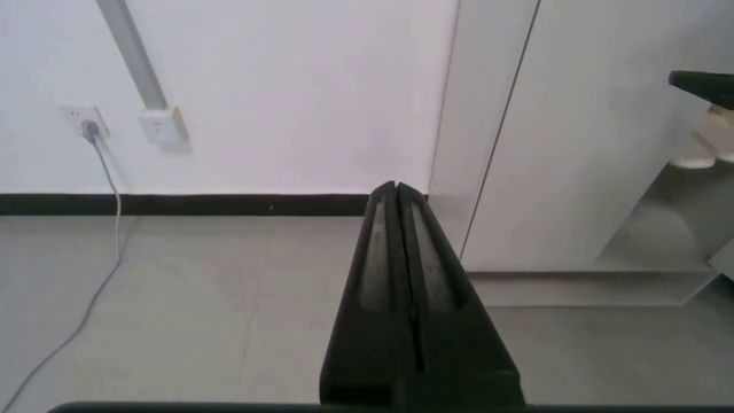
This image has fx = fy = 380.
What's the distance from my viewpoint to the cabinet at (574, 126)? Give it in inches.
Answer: Approximately 16.0 in
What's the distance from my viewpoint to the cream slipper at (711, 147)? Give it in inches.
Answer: Approximately 19.3 in
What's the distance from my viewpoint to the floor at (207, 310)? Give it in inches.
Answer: Approximately 26.2 in
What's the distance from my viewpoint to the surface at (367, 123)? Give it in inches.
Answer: Approximately 26.4 in
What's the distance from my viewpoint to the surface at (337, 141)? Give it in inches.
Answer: Approximately 27.4 in
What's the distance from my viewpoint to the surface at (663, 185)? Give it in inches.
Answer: Approximately 26.9 in
